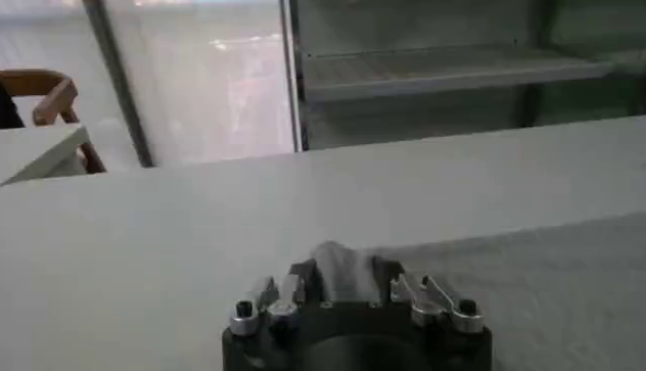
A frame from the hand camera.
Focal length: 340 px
Identify the one closer to the camera: pixel (215, 153) or pixel (440, 128). Return JSON.
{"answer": "pixel (440, 128)"}
Pixel (305, 134): more than 0.5 metres from the lens or not? Return JSON.
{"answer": true}
Given pixel (386, 111) and pixel (625, 76), return the one farther from the camera. Return JSON.
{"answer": "pixel (386, 111)"}
What's the straight distance from pixel (625, 76) over to pixel (167, 119) in metres? Return JSON.
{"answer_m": 1.67}
Is pixel (447, 114) more distant from the camera than 3 metres? Return JSON.
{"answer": false}
From the camera, how far is pixel (167, 119) in metres? Return JSON.
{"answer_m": 1.52}
What is the true 3D distance from pixel (386, 111) to pixel (440, 128) in metres? Return JSON.
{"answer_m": 0.24}
What's the as-the-crow-flies distance from pixel (305, 134) to pixel (215, 153) in metres? Return JSON.
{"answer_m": 0.89}
